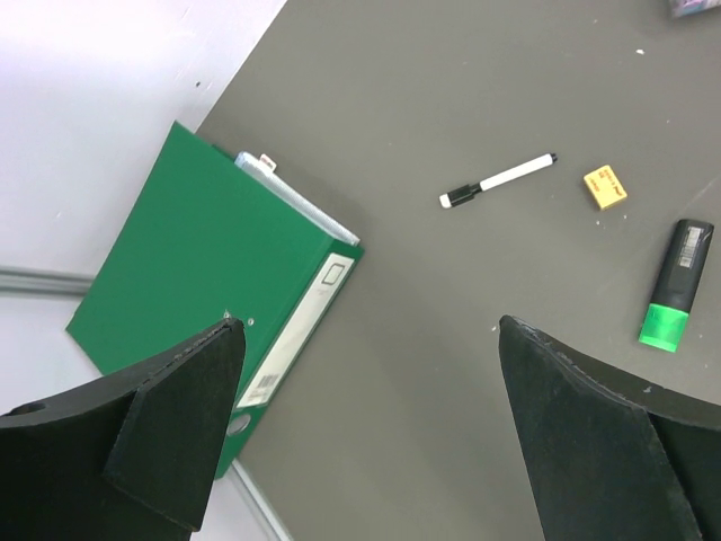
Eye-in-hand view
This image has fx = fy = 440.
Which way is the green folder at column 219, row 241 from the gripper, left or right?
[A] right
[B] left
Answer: B
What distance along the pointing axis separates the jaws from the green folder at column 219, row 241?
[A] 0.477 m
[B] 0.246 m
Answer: B
